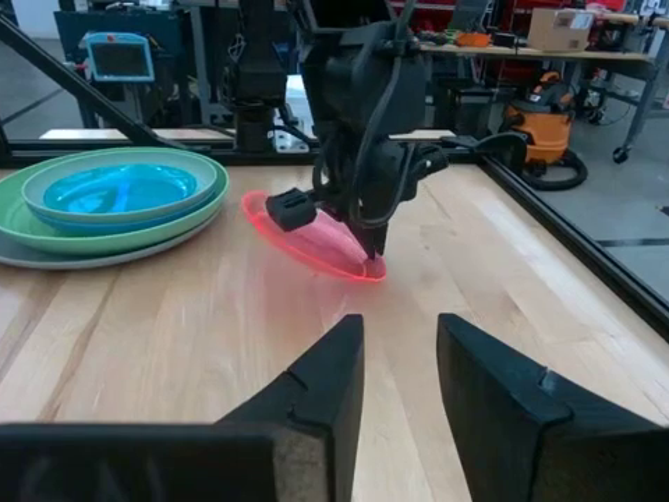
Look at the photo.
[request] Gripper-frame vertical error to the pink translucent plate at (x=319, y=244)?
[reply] Shift 8.9 cm down.
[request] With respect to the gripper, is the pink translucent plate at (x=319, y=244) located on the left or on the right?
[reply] For the pink translucent plate at (x=319, y=244), it's left.
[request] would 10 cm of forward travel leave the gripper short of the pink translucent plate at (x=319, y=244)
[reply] Yes
